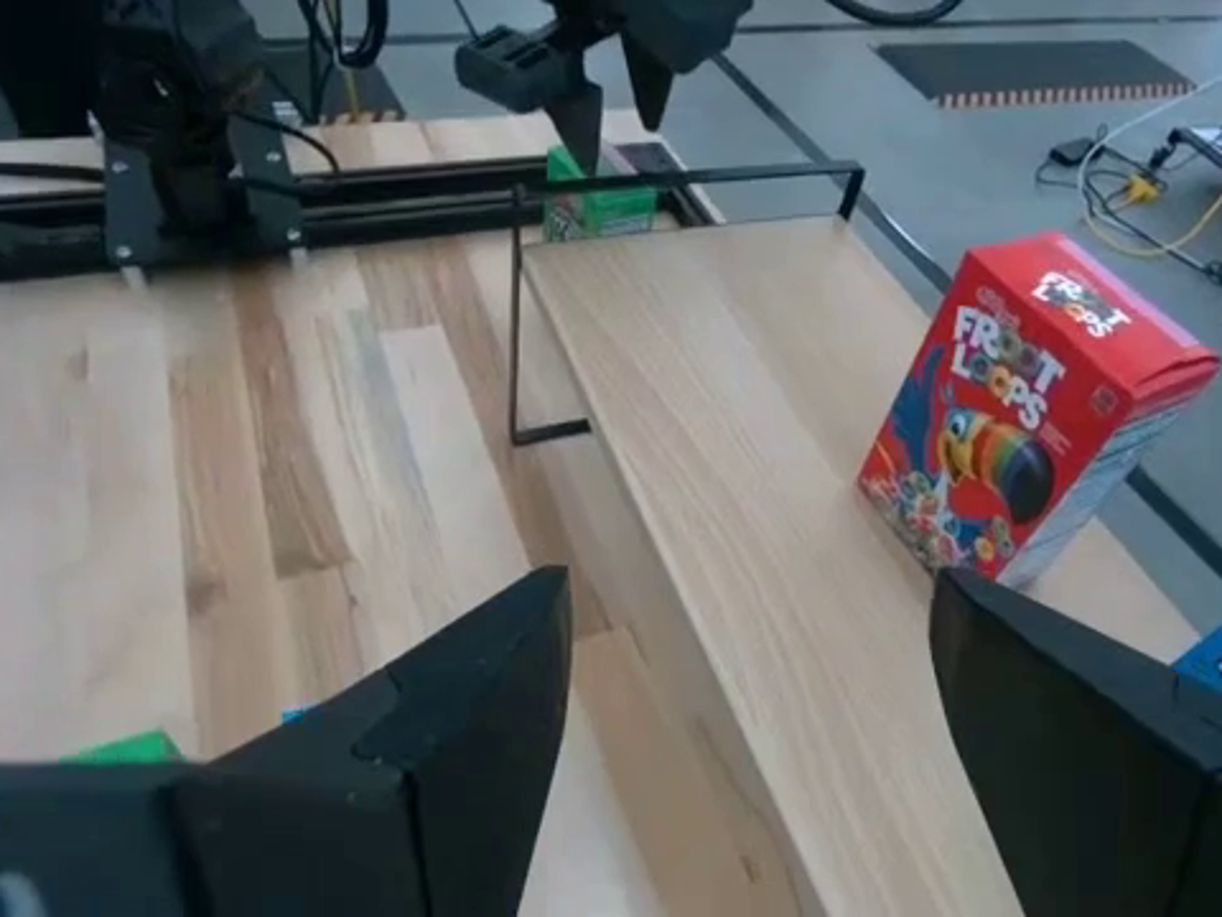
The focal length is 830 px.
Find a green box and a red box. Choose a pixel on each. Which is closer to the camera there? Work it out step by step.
Green box: pixel (594, 215), depth ~ 51.5 cm
Red box: pixel (1057, 373), depth ~ 24.6 cm
Compare the depths: 24.6 < 51.5
Closer to the camera: red box
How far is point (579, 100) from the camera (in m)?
0.47
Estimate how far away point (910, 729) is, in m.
0.28
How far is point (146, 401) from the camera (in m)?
0.50
